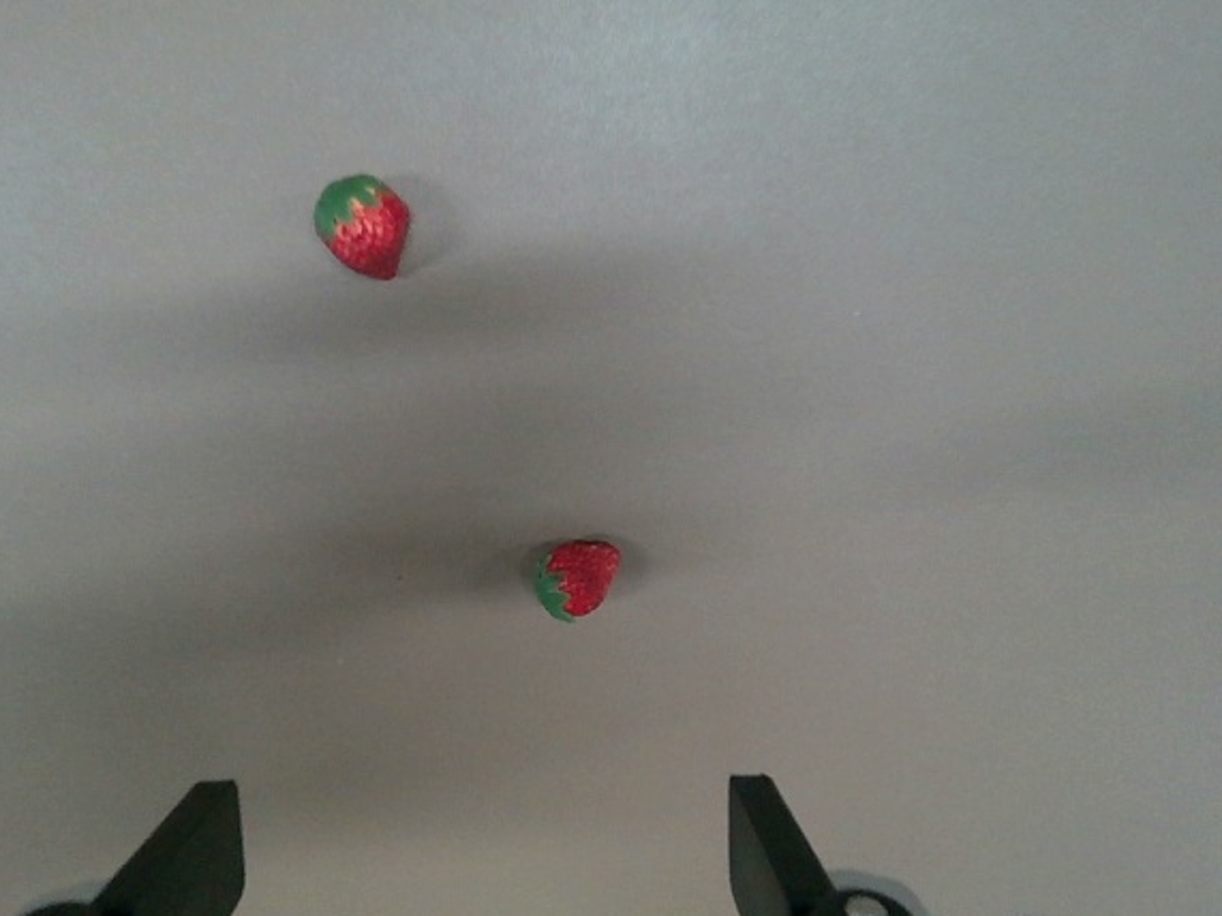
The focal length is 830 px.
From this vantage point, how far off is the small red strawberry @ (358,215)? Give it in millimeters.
approximately 283 millimeters
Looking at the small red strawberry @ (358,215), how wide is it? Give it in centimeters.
approximately 3.2 centimeters
